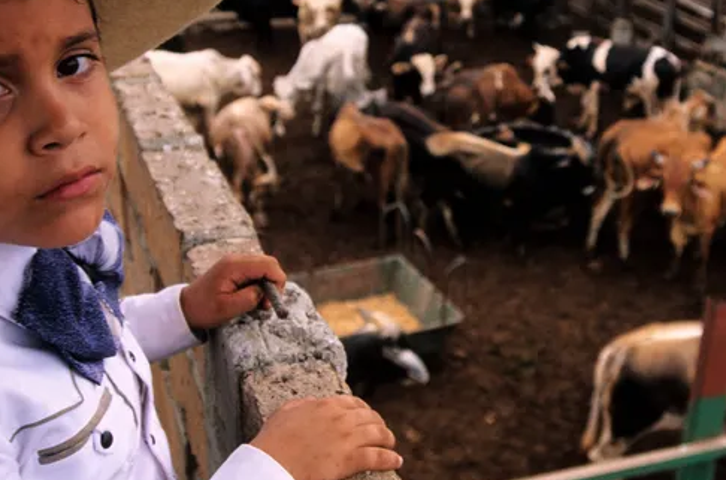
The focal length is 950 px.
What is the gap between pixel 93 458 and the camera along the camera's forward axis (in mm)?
1239

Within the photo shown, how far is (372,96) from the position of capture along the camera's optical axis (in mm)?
7541

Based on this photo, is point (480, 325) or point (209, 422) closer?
point (209, 422)

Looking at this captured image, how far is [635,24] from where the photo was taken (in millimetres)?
11059

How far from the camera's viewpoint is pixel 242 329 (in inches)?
74.5

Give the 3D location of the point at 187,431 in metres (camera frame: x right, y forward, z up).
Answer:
(-0.49, 2.82, -0.53)

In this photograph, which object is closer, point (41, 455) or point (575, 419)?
point (41, 455)

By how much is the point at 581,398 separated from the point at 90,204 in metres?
4.77

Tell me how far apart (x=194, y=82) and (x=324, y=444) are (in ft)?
22.4

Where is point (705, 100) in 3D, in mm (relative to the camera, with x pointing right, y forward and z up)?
(2998, 7946, 1205)

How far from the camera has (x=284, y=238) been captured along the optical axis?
283 inches

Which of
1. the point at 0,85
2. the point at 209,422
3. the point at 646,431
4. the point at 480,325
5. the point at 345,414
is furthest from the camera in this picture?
the point at 480,325

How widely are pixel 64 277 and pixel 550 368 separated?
4846 mm

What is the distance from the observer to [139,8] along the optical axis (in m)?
1.44

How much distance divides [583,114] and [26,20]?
8467 mm

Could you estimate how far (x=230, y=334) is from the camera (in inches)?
74.5

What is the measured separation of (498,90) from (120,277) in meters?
7.09

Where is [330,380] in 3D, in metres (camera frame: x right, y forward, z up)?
(-0.06, 1.82, -0.26)

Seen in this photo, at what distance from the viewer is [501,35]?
11.6 meters

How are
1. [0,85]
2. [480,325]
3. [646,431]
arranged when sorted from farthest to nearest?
[480,325]
[646,431]
[0,85]

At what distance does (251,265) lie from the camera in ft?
6.05

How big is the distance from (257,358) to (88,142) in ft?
2.55

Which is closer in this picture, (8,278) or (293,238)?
(8,278)
